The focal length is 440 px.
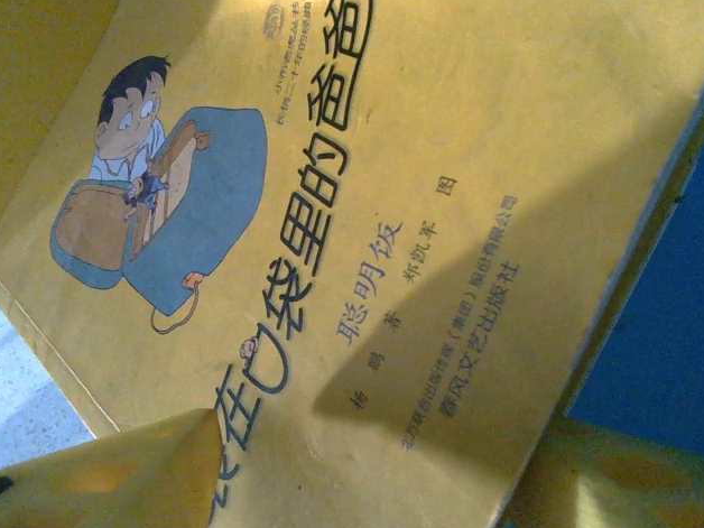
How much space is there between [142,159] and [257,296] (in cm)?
7.5

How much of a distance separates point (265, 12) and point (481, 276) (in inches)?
3.93

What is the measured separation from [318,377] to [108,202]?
107 millimetres

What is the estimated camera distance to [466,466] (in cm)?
7.3

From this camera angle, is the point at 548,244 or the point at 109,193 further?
the point at 109,193

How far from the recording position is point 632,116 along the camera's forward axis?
0.213 ft

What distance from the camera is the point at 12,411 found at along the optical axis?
43.5cm

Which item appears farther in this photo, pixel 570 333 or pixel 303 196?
pixel 303 196

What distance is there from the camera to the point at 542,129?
0.237ft

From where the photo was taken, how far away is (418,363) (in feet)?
0.26

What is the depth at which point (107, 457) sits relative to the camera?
70 mm

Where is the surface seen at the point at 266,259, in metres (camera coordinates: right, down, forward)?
(-0.021, -0.001, 0.108)

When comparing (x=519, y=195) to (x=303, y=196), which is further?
(x=303, y=196)

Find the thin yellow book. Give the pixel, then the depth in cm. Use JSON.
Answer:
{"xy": [363, 218], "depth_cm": 9.0}

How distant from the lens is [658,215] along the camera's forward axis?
0.215ft

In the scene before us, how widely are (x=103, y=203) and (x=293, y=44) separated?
88mm

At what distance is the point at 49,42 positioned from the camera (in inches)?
6.74

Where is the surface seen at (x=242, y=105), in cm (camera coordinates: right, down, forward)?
(-3.1, -4.5, 12.4)
